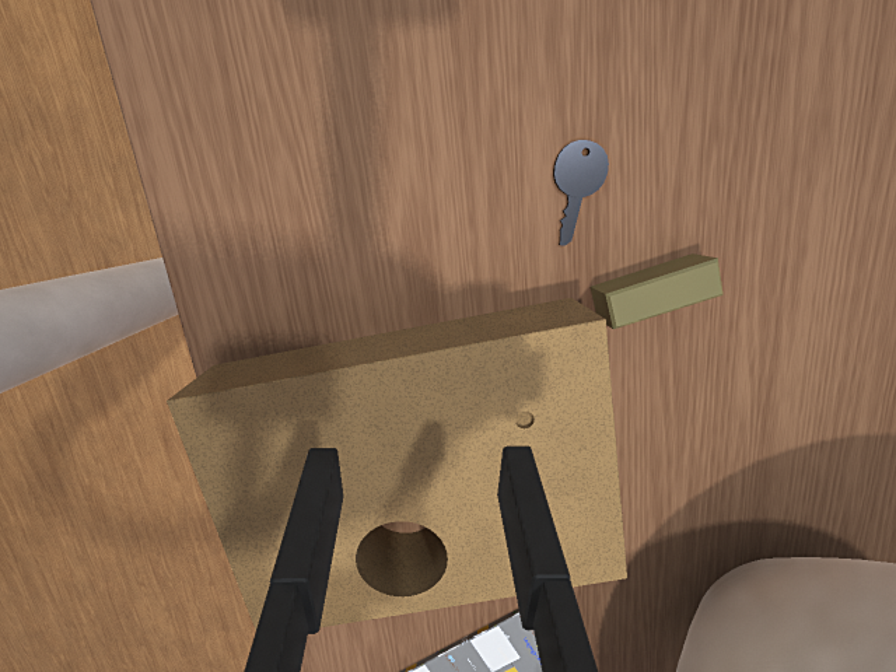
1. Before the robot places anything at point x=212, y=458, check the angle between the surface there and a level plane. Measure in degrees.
0
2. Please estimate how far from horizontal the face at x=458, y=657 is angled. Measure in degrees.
12
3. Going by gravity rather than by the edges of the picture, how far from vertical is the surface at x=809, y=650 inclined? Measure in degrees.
21
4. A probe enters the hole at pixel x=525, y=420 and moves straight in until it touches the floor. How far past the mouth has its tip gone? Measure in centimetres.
0.3
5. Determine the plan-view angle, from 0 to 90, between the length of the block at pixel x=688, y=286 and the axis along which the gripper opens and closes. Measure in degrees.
18
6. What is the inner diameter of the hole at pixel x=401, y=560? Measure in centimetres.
4.8
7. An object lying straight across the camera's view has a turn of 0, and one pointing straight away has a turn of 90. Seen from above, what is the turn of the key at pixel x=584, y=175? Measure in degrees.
81
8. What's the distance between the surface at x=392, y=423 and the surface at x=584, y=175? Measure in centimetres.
15.5
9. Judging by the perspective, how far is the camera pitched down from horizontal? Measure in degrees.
73
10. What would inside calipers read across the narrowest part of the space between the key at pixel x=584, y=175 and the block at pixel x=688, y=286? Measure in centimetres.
2.7
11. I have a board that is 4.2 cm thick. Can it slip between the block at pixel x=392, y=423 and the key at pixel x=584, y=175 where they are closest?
No
